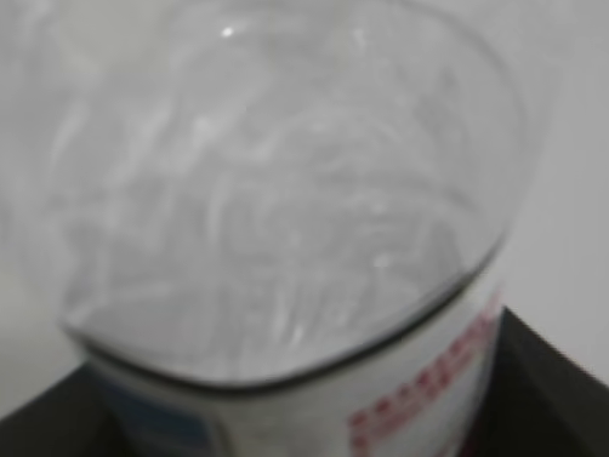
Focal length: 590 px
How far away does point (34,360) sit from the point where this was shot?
178 mm
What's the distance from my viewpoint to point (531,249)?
350 mm
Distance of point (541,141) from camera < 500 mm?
yes
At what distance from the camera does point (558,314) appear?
345 mm
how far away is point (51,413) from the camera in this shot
78 mm
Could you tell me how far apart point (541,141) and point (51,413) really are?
313 mm
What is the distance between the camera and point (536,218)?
347 mm
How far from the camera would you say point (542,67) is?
332 mm
